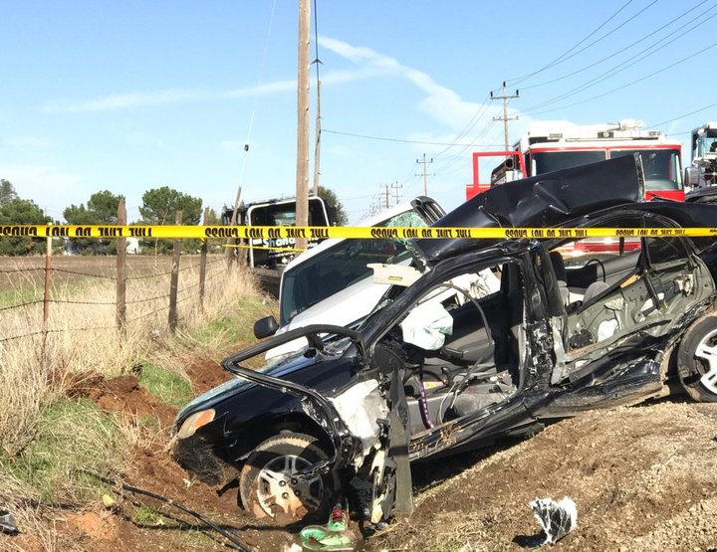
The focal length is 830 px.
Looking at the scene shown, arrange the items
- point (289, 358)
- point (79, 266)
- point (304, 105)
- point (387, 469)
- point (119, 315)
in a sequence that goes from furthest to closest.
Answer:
point (79, 266)
point (304, 105)
point (119, 315)
point (289, 358)
point (387, 469)

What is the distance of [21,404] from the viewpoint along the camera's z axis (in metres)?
5.82

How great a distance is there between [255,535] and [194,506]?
617mm

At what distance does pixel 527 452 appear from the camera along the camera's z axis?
574 cm

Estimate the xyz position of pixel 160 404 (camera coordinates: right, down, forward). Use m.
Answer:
(-1.82, 1.18, 7.63)

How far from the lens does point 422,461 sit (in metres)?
5.56

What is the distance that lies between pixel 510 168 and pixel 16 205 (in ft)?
130

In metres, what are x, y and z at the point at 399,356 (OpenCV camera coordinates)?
(0.28, 0.55, 5.65)

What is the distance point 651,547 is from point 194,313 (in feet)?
30.8

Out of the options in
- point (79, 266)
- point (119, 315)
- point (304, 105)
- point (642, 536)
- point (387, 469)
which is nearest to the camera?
point (642, 536)

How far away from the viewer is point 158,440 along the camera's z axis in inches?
256

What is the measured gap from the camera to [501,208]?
6.30 m

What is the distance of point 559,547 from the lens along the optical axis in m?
4.35

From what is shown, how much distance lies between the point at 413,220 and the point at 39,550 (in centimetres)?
658

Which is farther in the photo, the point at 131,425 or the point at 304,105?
the point at 304,105

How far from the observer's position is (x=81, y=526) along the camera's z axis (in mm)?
4793

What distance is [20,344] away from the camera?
6.81 m

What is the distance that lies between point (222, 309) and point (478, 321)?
8337 mm

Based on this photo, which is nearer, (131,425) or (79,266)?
(131,425)

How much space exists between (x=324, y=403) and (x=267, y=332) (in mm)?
2321

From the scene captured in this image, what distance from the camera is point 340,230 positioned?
652 cm

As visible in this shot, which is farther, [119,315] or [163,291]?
[163,291]

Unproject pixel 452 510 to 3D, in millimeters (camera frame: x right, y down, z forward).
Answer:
(599, 1497, 5289)
